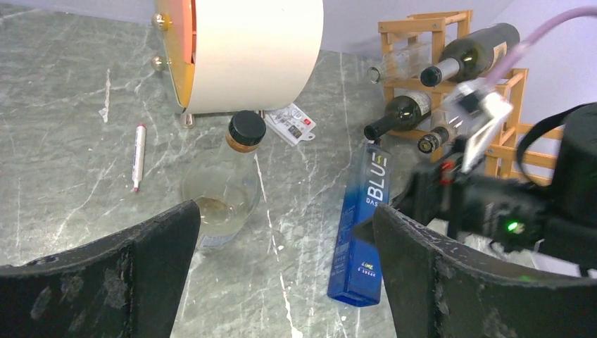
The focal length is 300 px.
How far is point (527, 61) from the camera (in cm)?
72.2
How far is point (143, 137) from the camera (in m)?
0.458
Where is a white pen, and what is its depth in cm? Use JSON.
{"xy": [139, 135], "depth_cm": 45.4}
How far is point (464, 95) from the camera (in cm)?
25.4
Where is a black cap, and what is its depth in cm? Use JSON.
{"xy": [247, 123], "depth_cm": 23.5}
